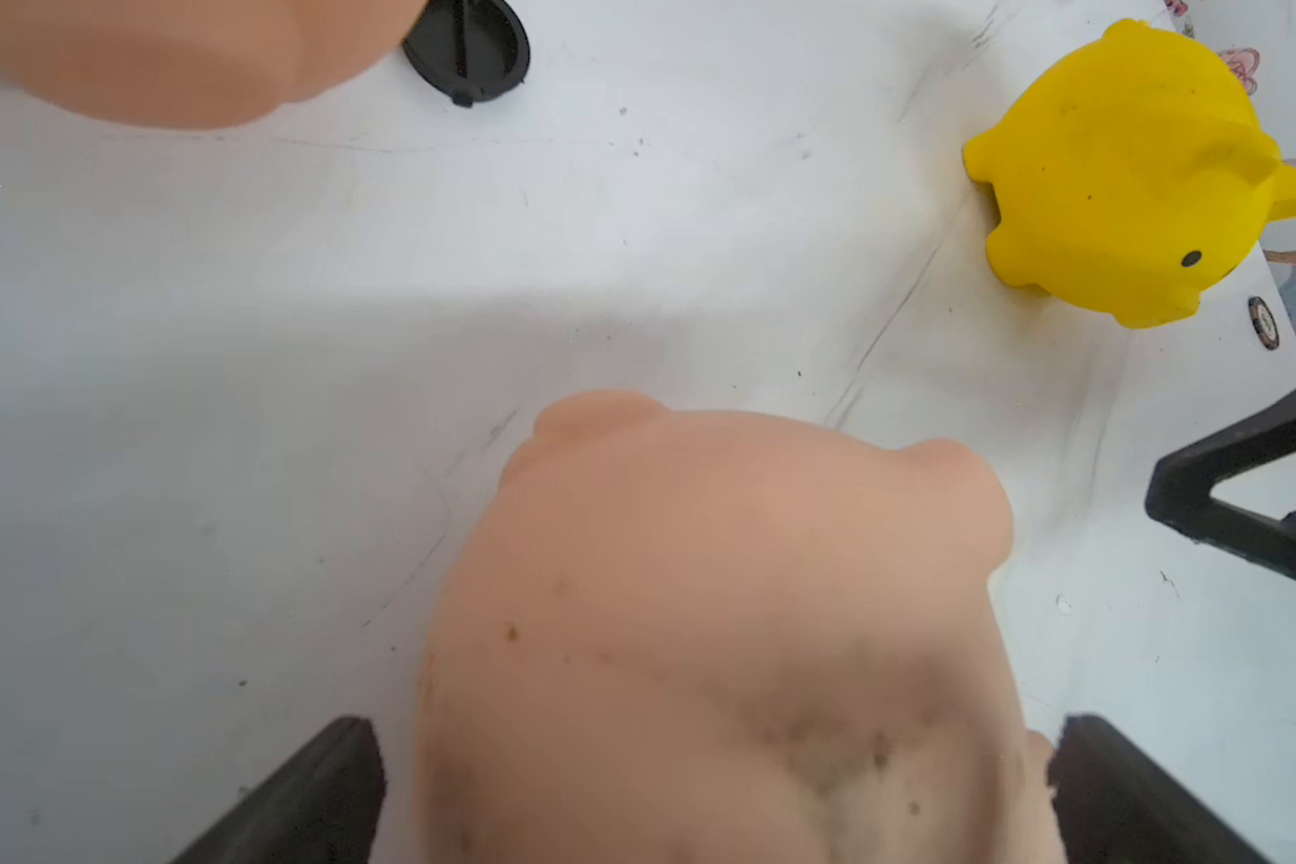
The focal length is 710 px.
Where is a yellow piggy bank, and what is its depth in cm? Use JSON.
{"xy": [1132, 164], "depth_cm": 26.9}
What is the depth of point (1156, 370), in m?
0.403
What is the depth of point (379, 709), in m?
0.143
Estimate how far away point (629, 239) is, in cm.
21.1
